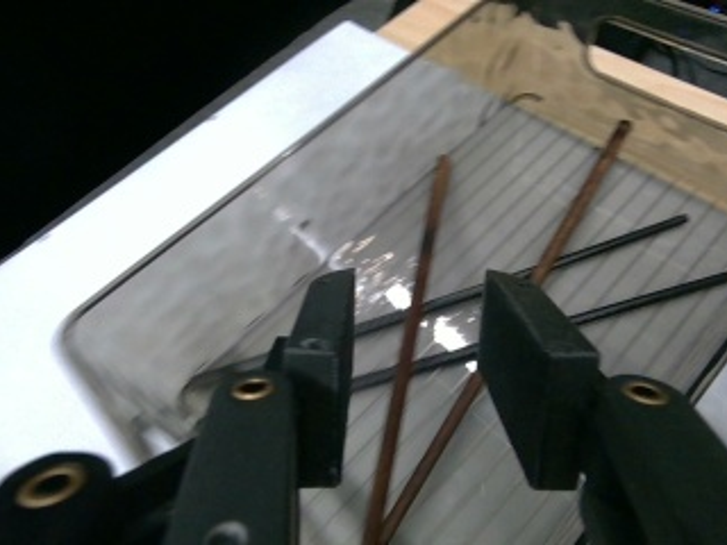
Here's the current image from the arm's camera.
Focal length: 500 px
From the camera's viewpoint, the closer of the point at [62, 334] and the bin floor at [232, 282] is the point at [62, 334].
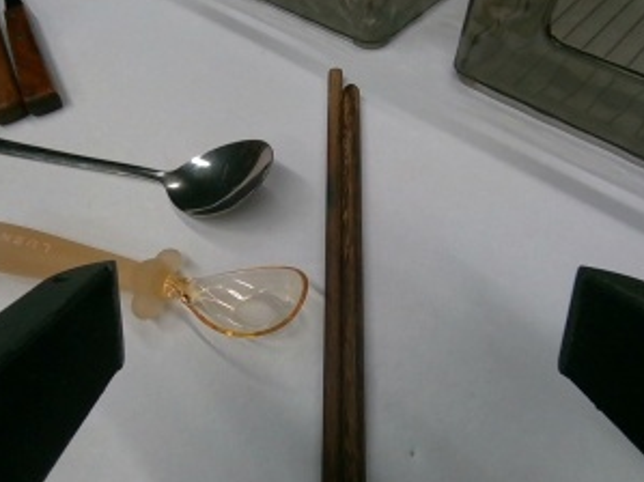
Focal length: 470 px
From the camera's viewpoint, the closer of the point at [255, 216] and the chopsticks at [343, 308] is the chopsticks at [343, 308].
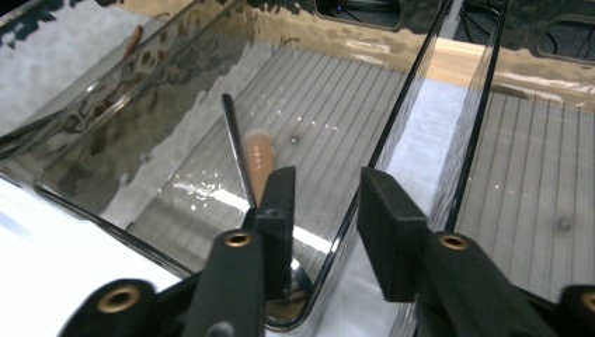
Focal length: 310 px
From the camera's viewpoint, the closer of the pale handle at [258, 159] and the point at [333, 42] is the pale handle at [258, 159].
